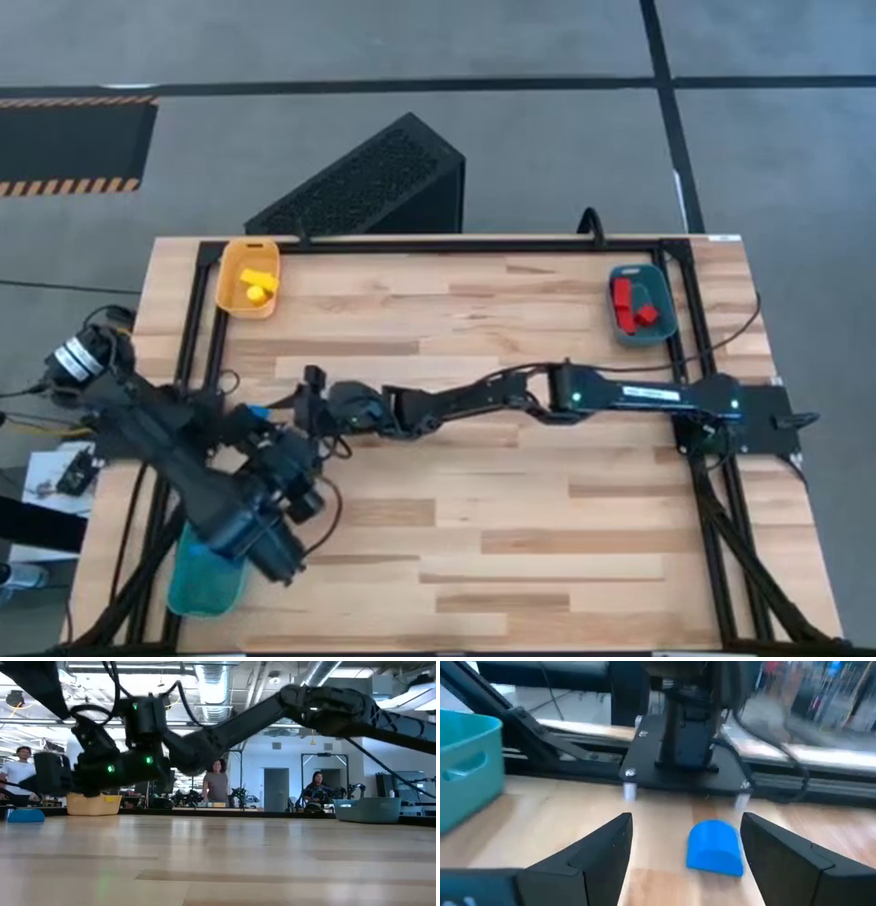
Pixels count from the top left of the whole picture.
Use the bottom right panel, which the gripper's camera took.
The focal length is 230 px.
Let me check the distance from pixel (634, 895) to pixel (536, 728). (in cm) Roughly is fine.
18 cm

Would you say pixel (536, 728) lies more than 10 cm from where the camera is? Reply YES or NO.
YES

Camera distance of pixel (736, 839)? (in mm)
The camera is 140 mm from pixel (736, 839).

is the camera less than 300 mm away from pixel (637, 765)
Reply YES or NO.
YES

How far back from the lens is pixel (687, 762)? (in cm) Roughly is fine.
It's 21 cm away.

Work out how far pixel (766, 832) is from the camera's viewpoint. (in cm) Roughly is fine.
8 cm, roughly.

